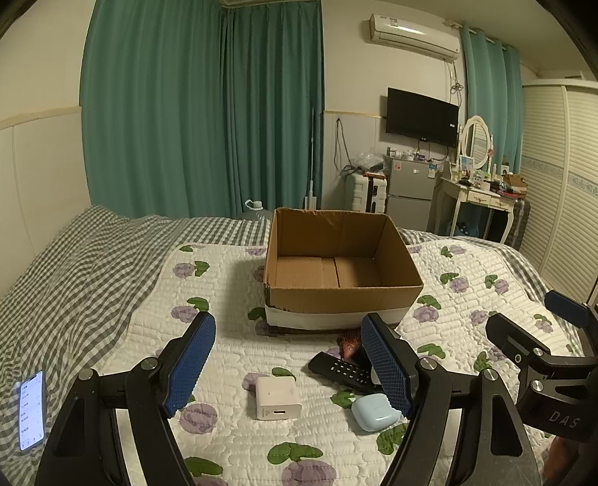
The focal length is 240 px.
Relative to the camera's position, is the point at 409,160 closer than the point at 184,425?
No

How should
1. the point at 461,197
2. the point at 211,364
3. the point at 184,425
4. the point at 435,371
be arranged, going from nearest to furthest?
the point at 435,371 < the point at 184,425 < the point at 211,364 < the point at 461,197

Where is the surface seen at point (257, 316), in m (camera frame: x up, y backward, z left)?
(-0.117, -0.364, 0.065)

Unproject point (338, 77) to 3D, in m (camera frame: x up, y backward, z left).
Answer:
(1.491, -1.765, -0.373)

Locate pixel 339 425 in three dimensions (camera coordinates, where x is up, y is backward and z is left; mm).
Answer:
(-192, -197, -46)

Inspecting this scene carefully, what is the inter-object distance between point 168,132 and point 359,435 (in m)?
1.587

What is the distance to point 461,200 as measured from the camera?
161.3 centimetres

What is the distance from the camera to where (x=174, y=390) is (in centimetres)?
6.1

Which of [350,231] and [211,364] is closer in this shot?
[211,364]

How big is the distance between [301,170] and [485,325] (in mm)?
2082

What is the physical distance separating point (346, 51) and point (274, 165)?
133.7cm

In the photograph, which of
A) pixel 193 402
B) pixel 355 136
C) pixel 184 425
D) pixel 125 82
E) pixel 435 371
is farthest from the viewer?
pixel 355 136

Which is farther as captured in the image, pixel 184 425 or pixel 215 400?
pixel 215 400

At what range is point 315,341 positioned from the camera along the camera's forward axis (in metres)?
0.338

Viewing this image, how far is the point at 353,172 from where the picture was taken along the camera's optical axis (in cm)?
182.2

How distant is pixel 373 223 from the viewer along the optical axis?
1.445 ft

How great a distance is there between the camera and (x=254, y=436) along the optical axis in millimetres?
184

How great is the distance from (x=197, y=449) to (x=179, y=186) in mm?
1534

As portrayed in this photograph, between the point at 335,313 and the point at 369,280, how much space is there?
0.166 m

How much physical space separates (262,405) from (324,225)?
0.319 meters

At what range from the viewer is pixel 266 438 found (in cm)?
18.1

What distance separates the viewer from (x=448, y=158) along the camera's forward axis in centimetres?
187.1

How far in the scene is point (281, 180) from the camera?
222.0cm
